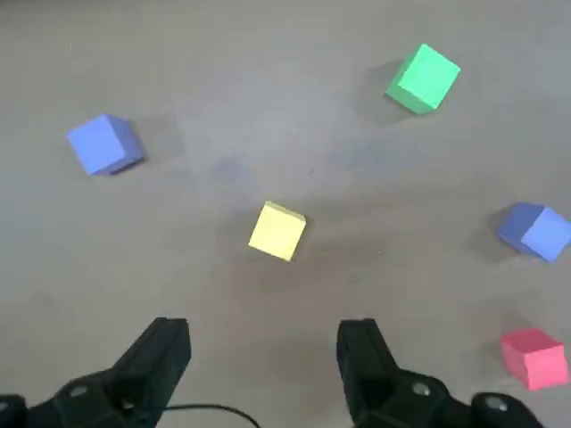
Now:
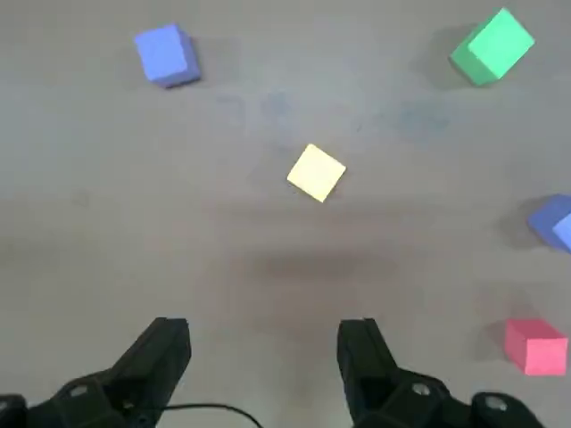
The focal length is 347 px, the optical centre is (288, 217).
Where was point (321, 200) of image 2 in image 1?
[288, 259]
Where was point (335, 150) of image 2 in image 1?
[293, 203]
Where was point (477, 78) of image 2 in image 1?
[416, 109]
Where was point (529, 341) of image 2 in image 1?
[527, 354]
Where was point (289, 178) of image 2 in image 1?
[251, 243]
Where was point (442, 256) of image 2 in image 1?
[423, 285]
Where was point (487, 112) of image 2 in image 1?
[433, 138]
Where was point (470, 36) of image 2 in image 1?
[399, 73]
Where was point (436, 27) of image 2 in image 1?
[366, 67]
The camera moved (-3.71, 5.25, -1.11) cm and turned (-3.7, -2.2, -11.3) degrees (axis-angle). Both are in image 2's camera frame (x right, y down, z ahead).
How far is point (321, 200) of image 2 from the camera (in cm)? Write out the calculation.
In image 1: (288, 259)
Lens distortion: small
Without the rotation = (288, 259) rotated by (3.7, 2.2, 11.3) degrees = (295, 237)
Parallax in y = 237 - 200 = 37 px
Pixels from centre = 237 - 217 = 20 px
Depth = (focal length * move down - pixels from centre * move ahead) / parallax = (347 * 5.25 - 20 * (-1.11)) / 37 = (1821.75 - (-22.2)) / 37 = 1843.95 / 37 = 49.8 cm
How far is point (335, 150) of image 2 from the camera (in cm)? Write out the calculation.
In image 1: (293, 203)
Lens distortion: small
Without the rotation = (293, 203) rotated by (3.7, 2.2, 11.3) degrees = (311, 183)
Parallax in y = 183 - 150 = 33 px
Pixels from centre = 183 - 217 = -34 px
Depth = (focal length * move down - pixels from centre * move ahead) / parallax = (347 * 5.25 - (-34) * (-1.11)) / 33 = (1821.75 - 37.74) / 33 = 1784.01 / 33 = 54.1 cm
